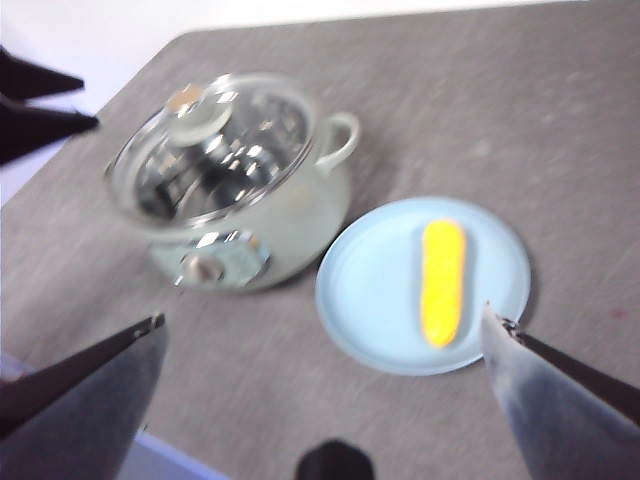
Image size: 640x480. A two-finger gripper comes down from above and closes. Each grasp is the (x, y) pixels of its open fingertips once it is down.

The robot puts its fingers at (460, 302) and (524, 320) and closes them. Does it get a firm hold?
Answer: No

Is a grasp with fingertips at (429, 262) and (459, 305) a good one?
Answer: No

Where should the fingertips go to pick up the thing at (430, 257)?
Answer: [[415, 288], [475, 288]]

